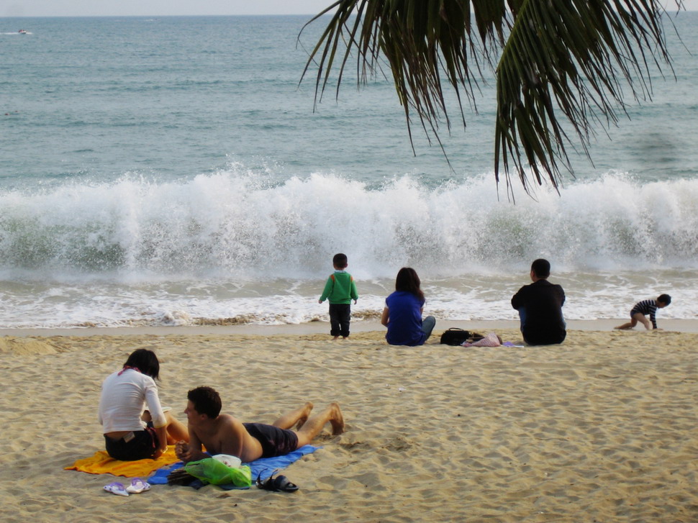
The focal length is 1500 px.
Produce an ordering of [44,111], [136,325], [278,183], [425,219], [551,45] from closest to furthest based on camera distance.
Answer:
[551,45], [136,325], [425,219], [278,183], [44,111]

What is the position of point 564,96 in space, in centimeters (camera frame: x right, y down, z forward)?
(66, -51, 460)

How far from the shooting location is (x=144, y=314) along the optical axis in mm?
22141

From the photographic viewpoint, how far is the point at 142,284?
26000 millimetres

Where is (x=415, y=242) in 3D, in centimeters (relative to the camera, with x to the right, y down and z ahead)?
(133, -39, 2992)

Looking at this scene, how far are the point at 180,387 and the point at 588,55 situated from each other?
380 inches

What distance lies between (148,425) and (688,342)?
834 cm

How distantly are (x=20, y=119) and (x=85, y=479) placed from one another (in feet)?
163

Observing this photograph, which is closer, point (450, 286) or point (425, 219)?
point (450, 286)

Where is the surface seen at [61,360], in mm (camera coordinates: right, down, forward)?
(-3024, 1044, 15773)

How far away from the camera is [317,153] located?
161 feet

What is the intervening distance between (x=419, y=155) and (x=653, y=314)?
29459 mm

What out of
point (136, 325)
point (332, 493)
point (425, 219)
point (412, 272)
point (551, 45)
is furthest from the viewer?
point (425, 219)

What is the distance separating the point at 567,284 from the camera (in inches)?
1008

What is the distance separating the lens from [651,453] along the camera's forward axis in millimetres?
9633

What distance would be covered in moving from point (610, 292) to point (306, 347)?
29.8ft

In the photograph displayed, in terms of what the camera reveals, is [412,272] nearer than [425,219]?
Yes

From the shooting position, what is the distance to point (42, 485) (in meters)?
9.26

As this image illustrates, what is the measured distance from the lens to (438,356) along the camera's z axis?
15.3 m

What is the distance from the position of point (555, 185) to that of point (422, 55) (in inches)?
27.2

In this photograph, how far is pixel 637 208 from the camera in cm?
3191

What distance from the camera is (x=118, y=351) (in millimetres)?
16703

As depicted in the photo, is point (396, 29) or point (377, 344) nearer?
point (396, 29)
